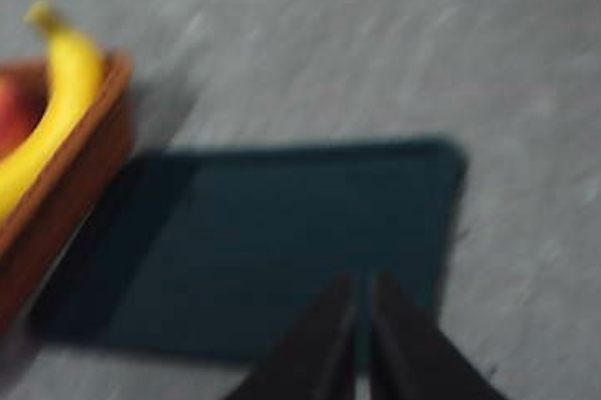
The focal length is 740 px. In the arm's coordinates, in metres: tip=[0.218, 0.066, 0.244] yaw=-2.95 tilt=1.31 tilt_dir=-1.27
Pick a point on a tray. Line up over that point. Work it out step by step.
Tray: at (265, 246)
Spot straight below the gripper: below the image
Offset right in the image ≈ -0.142 m
Offset up in the image ≈ 0.236 m
Image right, in the arm's axes = (cos(yaw), sin(yaw)) = (cos(-2.95), sin(-2.95)) = (-0.982, -0.190)
Image up, in the arm's axes = (-sin(yaw), cos(yaw)) = (0.190, -0.982)
Move = offset right * image right + offset up * image up = -0.142 * (-0.982, -0.190) + 0.236 * (0.190, -0.982) = (0.184, -0.205) m
New position = tip + move = (0.218, 0.066) + (0.184, -0.205) = (0.402, -0.139) m
Length of the move = sqrt(0.184^2 + (-0.205)^2) = 0.275 m
Lined up to begin with (within 0.02 m)? 0.275 >= 0.02, so no
